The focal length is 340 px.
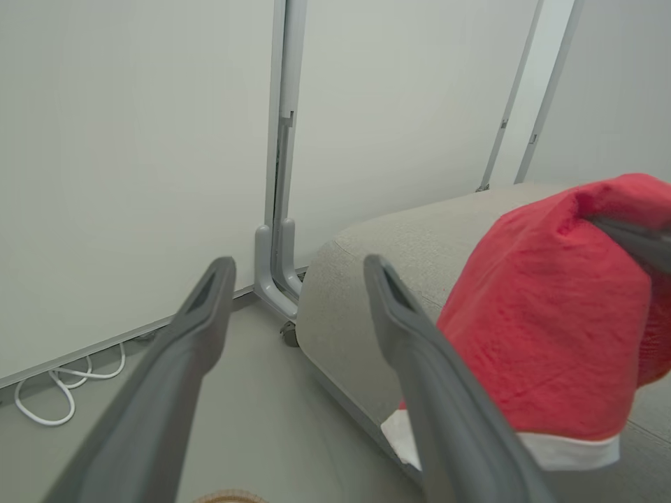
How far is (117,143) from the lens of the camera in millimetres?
514

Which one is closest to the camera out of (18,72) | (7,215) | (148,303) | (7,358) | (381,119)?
(18,72)

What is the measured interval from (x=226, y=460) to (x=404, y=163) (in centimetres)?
91.7

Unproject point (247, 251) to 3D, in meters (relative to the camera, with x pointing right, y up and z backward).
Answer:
(-0.211, -0.001, -0.805)

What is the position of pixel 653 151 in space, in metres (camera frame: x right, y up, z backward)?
(1.009, 0.318, -1.100)

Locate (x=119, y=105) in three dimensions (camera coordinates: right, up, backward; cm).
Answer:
(-33.7, 22.9, -49.5)

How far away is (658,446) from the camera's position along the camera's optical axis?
297 mm

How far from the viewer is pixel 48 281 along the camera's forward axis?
52.0cm

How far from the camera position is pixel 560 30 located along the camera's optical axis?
3.965 feet

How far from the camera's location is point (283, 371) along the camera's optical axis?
737 millimetres

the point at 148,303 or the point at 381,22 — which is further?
the point at 381,22

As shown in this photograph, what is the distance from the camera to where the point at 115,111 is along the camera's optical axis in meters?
0.496

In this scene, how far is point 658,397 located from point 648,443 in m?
0.045

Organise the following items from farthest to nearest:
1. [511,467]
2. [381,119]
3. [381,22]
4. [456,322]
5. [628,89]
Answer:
[628,89], [381,119], [381,22], [456,322], [511,467]

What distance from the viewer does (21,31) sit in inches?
14.95

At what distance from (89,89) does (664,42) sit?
59.41 inches

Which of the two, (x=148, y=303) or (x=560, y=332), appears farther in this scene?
(x=148, y=303)

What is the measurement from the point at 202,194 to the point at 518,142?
1323mm

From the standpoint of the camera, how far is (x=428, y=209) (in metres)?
0.697

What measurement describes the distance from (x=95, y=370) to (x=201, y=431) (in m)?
0.273

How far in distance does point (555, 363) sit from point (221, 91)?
640mm

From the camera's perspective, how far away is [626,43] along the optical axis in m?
1.084

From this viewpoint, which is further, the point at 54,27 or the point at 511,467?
the point at 54,27
